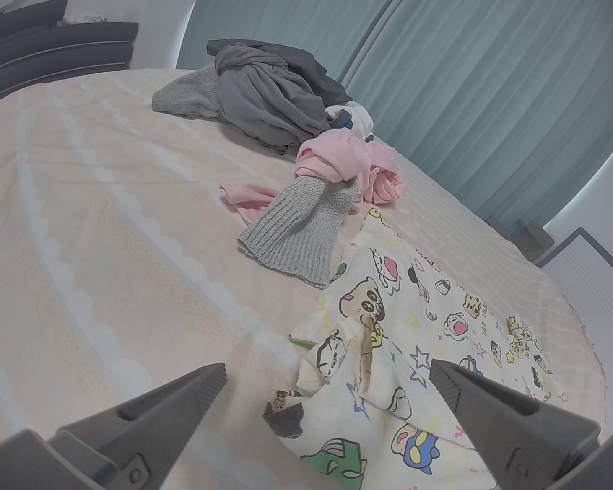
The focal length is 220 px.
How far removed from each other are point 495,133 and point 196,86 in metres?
1.532

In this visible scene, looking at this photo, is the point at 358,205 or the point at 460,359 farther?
the point at 358,205

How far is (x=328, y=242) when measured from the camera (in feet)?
0.790

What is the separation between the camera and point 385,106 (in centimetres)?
117.9

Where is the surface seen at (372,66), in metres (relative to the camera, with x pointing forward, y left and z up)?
(1.086, -0.378, 1.109)

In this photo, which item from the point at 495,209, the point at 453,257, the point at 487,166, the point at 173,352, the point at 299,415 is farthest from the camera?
the point at 495,209

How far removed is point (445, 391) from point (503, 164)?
5.334ft

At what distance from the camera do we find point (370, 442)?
88 millimetres

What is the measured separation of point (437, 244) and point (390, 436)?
15.42 inches

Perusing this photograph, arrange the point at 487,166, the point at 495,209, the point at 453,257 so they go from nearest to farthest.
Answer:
the point at 453,257 < the point at 487,166 < the point at 495,209

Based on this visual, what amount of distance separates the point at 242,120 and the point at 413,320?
1.134 feet

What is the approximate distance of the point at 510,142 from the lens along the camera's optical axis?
0.923 metres

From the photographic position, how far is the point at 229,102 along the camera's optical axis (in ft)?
0.905

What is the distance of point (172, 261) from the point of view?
15.1cm

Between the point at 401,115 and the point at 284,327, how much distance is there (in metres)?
1.468

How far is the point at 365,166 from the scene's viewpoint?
0.887 feet

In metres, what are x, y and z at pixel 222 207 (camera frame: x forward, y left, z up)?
(0.215, 0.086, 0.038)

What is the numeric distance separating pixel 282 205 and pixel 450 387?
185mm

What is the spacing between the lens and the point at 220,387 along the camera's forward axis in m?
0.091

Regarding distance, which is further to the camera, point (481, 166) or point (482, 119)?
point (481, 166)

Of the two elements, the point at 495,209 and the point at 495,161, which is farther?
the point at 495,209

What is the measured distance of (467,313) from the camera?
10.31 inches

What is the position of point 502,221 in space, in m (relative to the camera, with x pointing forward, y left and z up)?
(1.238, -1.450, 0.204)
